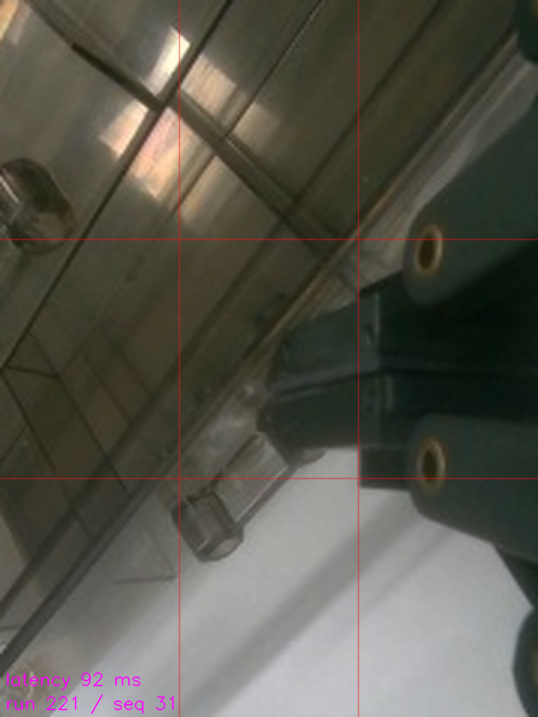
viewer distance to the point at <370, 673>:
14.8 centimeters
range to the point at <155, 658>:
18.7 centimeters
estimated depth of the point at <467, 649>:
13.7 centimeters
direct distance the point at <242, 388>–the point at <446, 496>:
4.3 centimeters
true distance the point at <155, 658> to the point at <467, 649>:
9.7 centimeters
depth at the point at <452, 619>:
14.1 centimeters
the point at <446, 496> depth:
6.6 centimeters
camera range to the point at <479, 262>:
6.4 centimeters
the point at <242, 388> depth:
10.2 centimeters
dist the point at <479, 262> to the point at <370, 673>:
12.0 centimeters
